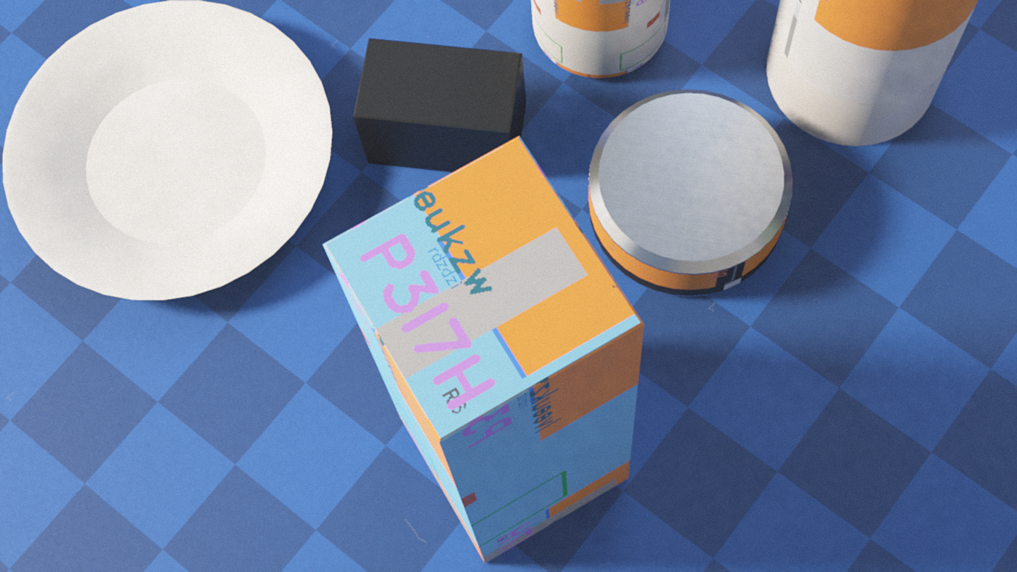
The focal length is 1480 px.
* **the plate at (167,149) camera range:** 66.9 cm
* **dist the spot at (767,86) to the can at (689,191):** 8.6 cm
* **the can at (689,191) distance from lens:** 61.5 cm
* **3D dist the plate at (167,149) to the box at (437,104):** 13.4 cm
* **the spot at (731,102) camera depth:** 62.8 cm
